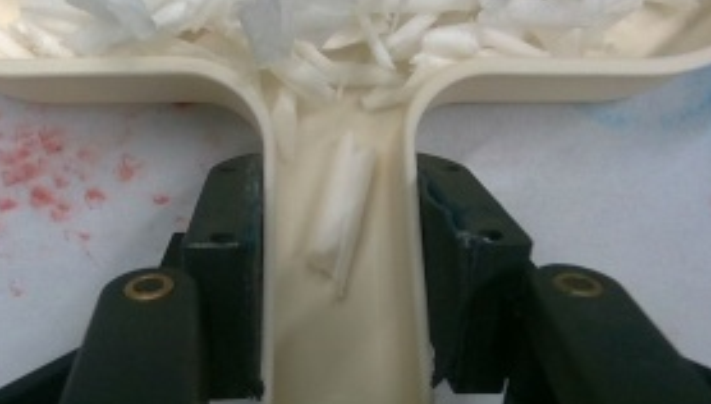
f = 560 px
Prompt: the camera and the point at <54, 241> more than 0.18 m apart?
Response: No

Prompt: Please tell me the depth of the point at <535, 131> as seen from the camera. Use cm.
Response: About 12 cm

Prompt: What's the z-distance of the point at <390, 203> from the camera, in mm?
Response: About 103 mm

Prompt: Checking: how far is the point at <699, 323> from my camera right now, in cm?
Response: About 12 cm

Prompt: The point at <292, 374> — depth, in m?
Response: About 0.10 m

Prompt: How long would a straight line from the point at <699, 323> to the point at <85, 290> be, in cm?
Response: About 12 cm

